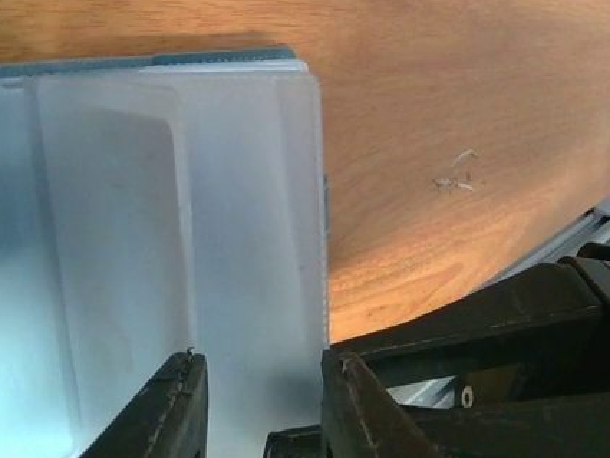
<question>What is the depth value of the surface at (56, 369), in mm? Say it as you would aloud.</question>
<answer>one hundred thirty millimetres</answer>
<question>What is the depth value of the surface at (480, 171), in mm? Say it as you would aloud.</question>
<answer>three hundred twenty-four millimetres</answer>
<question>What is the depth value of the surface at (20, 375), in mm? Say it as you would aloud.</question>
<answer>one hundred twenty-two millimetres</answer>
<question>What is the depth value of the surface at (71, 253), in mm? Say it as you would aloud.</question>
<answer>one hundred twenty-two millimetres</answer>
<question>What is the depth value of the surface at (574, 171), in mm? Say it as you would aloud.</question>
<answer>four hundred seventy-four millimetres</answer>
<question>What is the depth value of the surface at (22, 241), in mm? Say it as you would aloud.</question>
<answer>one hundred eighteen millimetres</answer>
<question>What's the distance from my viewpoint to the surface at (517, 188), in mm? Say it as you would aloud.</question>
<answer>three hundred seventy-seven millimetres</answer>
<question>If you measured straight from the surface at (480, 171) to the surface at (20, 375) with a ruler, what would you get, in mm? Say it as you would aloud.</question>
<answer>two hundred sixty-six millimetres</answer>
